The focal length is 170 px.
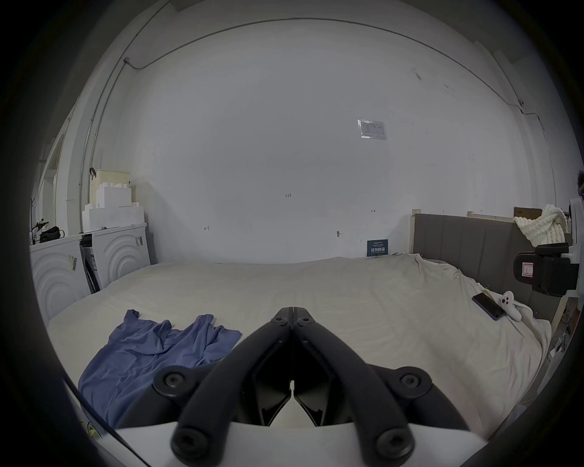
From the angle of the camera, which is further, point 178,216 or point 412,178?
point 178,216

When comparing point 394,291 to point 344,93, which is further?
point 344,93

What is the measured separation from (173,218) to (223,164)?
2.072ft

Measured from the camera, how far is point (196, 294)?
66.2 cm

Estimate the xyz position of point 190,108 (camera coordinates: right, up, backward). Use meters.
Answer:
(-0.910, 1.114, -1.084)

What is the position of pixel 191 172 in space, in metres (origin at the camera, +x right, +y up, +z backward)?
(-0.807, 0.492, -1.168)

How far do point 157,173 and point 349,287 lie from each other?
1.728 meters

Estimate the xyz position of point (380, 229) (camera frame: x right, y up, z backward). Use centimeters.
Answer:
(64.7, 3.7, -116.3)

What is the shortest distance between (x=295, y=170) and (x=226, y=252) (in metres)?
0.786

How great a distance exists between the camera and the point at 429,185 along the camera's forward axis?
1.091 metres

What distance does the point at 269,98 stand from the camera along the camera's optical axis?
3.474ft

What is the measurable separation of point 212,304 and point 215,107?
1445mm

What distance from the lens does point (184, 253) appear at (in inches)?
49.56

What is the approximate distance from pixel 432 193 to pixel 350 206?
2.556 ft

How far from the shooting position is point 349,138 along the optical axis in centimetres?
108.5

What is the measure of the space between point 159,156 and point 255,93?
3.324ft

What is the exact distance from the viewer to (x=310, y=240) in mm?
1196

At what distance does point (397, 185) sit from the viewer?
3.646 ft

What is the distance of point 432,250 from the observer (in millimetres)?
836

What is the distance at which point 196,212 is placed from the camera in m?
1.210

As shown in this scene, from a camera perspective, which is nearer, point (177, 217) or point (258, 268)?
point (258, 268)
